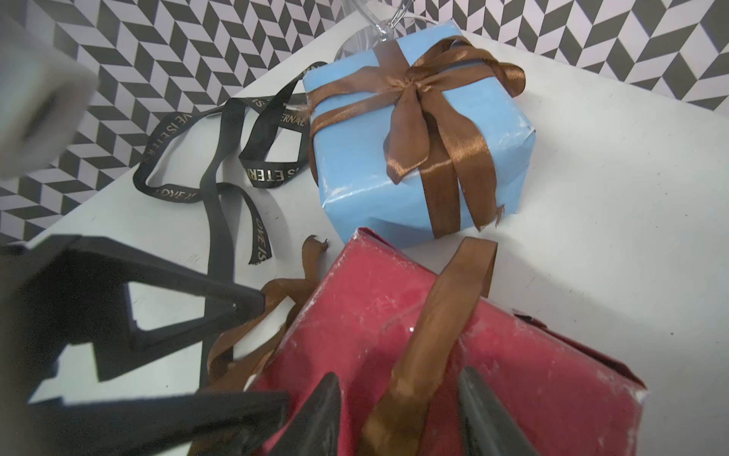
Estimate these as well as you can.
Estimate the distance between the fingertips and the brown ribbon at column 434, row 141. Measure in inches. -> about 5.1 in
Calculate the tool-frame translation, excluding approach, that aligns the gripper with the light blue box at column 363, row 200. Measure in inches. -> 0.6 in left, then 1.4 in up
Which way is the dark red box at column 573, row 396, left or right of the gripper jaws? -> right
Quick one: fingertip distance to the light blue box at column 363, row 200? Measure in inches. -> about 3.9 in
